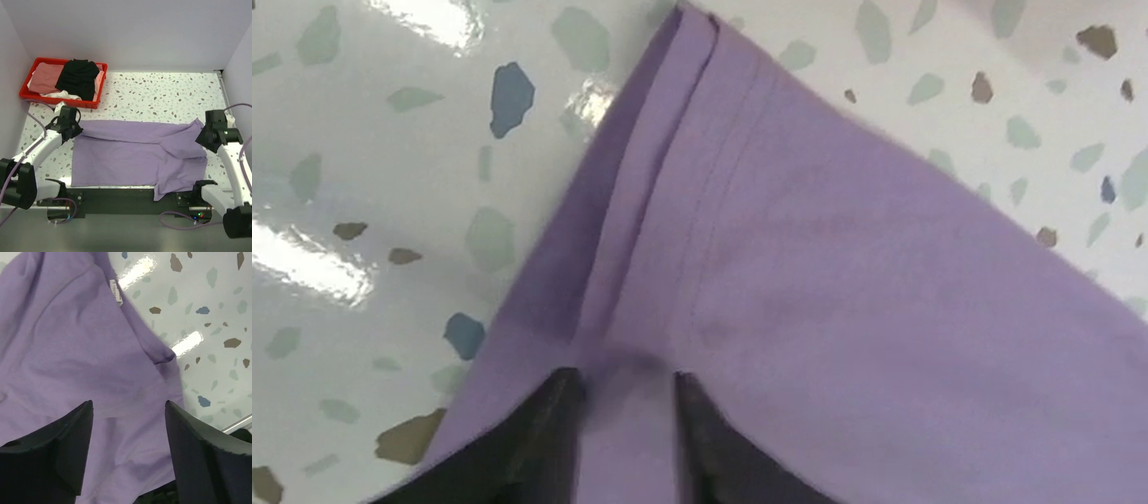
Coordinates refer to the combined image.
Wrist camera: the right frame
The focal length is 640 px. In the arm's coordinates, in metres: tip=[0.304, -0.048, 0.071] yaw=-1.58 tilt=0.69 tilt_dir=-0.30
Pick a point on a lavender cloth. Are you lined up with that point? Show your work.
Lavender cloth: at (864, 292)
Spot straight below the gripper: (590, 325)
Error right in the image ~ 0.094 m
Error up in the image ~ 0.007 m
Image right, in the arm's axes = (cos(yaw), sin(yaw)) = (cos(-1.58), sin(-1.58)) = (-0.009, -1.000)
Image up, in the arm's axes = (-sin(yaw), cos(yaw)) = (1.000, -0.009)
Move = error right * image right + error up * image up = 0.094 * (-0.009, -1.000) + 0.007 * (1.000, -0.009) = (0.006, -0.094) m
Goal = tip + move = (0.304, -0.048) + (0.006, -0.094) = (0.310, -0.142) m
Length of the move = sqrt(0.006**2 + (-0.094)**2) = 0.094 m
Lined up (within 0.02 m)? 0.094 >= 0.02, so no
